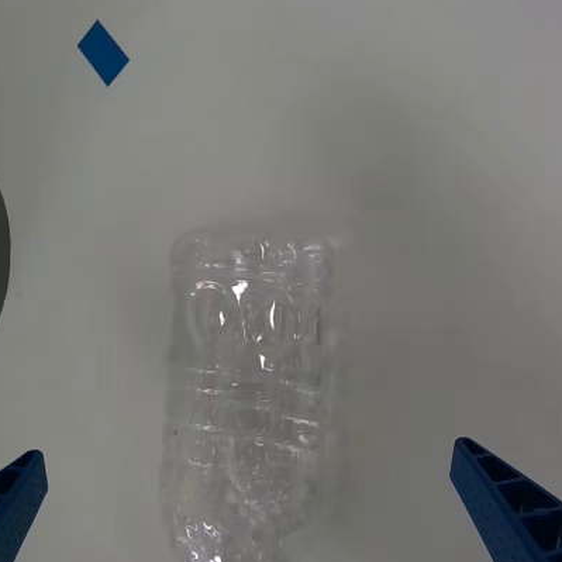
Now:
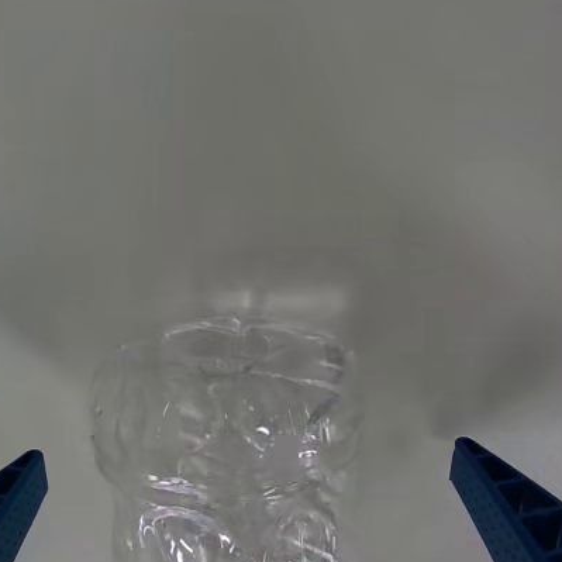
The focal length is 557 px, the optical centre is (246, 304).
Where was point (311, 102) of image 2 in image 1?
[329, 126]
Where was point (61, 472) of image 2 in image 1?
[138, 380]
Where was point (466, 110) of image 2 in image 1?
[418, 126]
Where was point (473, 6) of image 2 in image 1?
[421, 72]
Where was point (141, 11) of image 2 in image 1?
[242, 84]
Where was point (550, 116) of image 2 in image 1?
[466, 127]
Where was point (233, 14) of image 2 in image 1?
[290, 83]
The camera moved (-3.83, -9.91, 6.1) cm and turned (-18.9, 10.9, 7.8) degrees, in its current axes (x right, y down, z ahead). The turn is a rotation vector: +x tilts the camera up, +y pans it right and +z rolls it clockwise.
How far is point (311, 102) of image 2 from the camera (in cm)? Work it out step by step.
Match in image 1: (329, 126)
Lens distortion: small
Corrected for the turn = (329, 126) rotated by (18.9, -10.9, -7.8) degrees = (184, -112)
Shift in y = -112 − 102 = -214 px
Pixels from centre = -112 − 304 = -416 px
Depth = (focal length × move down − pixels from centre × move ahead) / shift = (557 × (-9.91) − (-416) × 6.1) / (-214) = (-5519.87 − (-2537.6)) / (-214) = -2982.27 / (-214) = 13.9 cm
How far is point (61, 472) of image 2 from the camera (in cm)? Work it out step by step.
Match in image 1: (138, 380)
Lens distortion: small
Corrected for the turn = (138, 380) rotated by (18.9, -10.9, -7.8) degrees = (20, 216)
Shift in y = 216 − 472 = -256 px
Pixels from centre = 216 − 304 = -88 px
Depth = (focal length × move down − pixels from centre × move ahead) / shift = (557 × (-9.91) − (-88) × 6.1) / (-256) = (-5519.87 − (-536.8)) / (-256) = -4983.07 / (-256) = 19.5 cm
